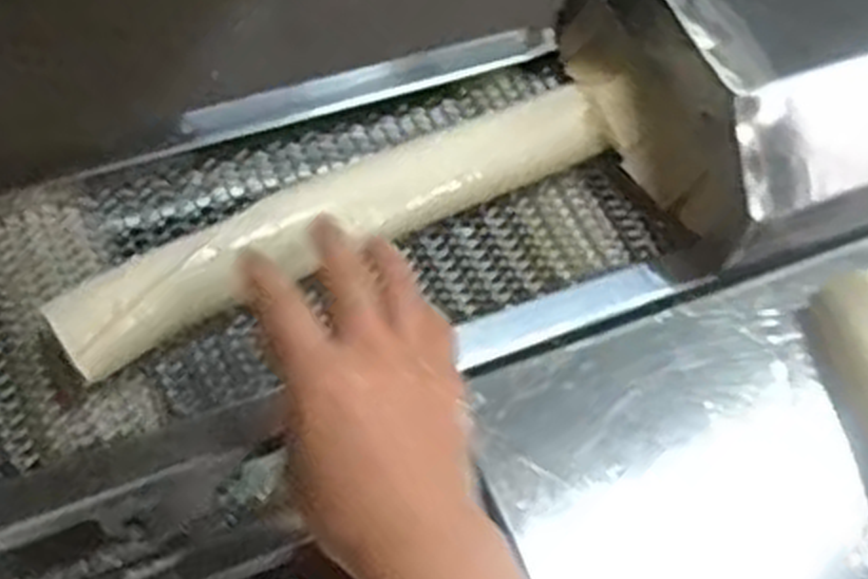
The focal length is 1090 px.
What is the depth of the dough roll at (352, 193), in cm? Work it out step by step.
Edges: (60, 346), (590, 105)
Actual size ≈ 32.2 cm
Apparent size = sqrt((590 - 60)^2 + (346 - 105)^2) = 582 px
Depth = focal length * actual size / apparent size = 1090 * 32.2 / 582 = 60.3 cm
